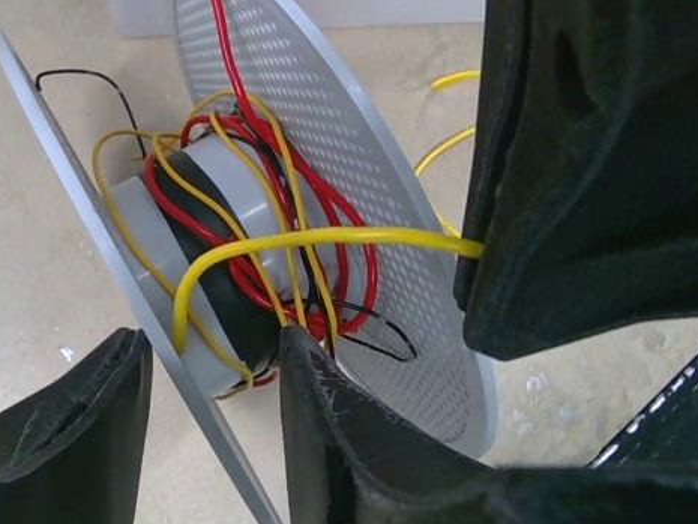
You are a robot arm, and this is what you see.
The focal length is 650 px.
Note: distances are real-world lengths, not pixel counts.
d(pixel x=138, y=515, pixel x=23, y=27): 25 centimeters
d(pixel x=291, y=45, pixel x=640, y=394): 32 centimeters
d(pixel x=661, y=269, pixel x=584, y=255): 1 centimeter
pixel x=640, y=394 depth beyond pixel x=291, y=45: 23 centimeters
sensor-to-pixel x=93, y=509 distance: 9 centimeters
